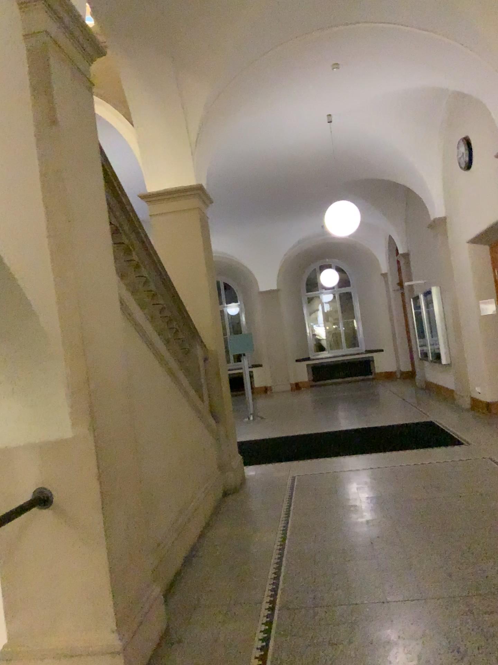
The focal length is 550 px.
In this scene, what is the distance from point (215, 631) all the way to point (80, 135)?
106 inches

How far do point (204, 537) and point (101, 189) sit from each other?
9.21 ft

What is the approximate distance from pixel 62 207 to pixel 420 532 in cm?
320

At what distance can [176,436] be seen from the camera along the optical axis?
4.47m

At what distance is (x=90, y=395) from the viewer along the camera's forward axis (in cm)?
260

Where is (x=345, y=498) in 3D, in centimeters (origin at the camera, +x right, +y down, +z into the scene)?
(87, 155, 495)

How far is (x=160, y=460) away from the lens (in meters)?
3.99

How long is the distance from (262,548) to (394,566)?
3.31 ft

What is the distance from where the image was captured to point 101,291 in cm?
282

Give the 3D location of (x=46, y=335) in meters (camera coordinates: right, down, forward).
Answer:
(-0.89, 0.04, 2.45)

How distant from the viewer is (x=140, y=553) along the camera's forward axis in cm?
286

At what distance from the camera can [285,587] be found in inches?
131

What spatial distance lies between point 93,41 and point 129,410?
2.07 meters

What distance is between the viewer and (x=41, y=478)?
2.53 metres

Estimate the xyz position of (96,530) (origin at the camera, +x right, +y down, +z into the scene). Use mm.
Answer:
(-682, 917, 2482)

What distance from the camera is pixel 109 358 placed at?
8.95ft

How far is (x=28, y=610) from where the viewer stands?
2.51 metres

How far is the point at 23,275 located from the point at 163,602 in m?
2.14
